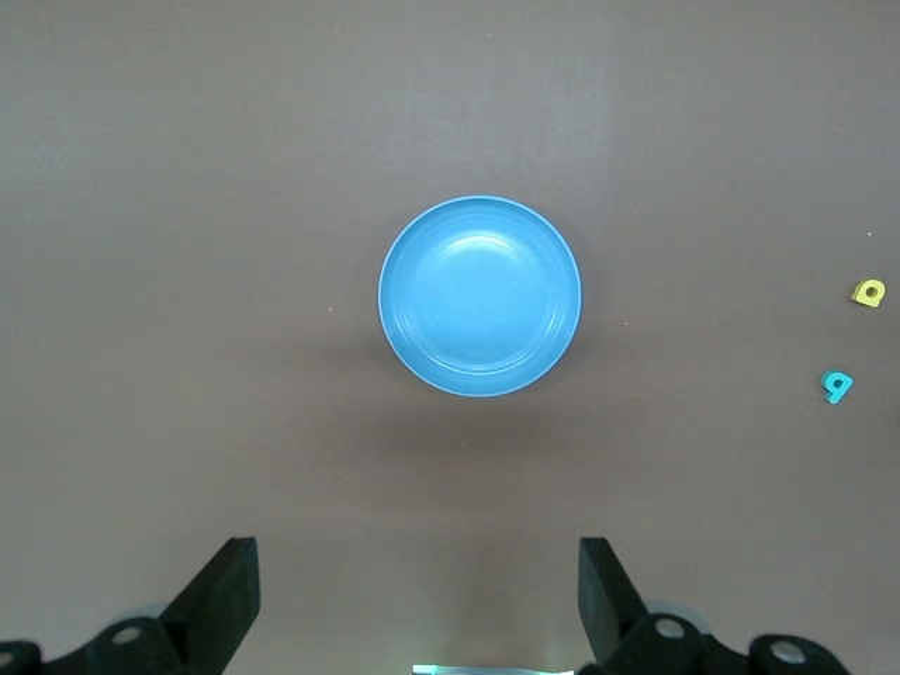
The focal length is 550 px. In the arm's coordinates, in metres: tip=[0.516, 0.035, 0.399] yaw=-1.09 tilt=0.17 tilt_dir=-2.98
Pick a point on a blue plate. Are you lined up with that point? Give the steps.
Blue plate: pixel (480, 287)
Where the gripper would land: (465, 305)
Error right in the picture ≈ 0.015 m
Error up in the picture ≈ 0.018 m
Picture right, in the arm's axes = (cos(yaw), sin(yaw)) = (cos(-1.09), sin(-1.09)) = (0.462, -0.887)
Picture up, in the arm's axes = (-sin(yaw), cos(yaw)) = (0.887, 0.462)
Move = error right · picture right + error up · picture up = 0.015 · (0.462, -0.887) + 0.018 · (0.887, 0.462) = (0.023, -0.005) m
Goal = tip + move = (0.516, 0.035) + (0.023, -0.005) = (0.539, 0.030) m
Length of the move = √(0.023² + (-0.005)²) = 0.024 m
Lined up (within 0.02 m)? 0.024 ≥ 0.02, so no
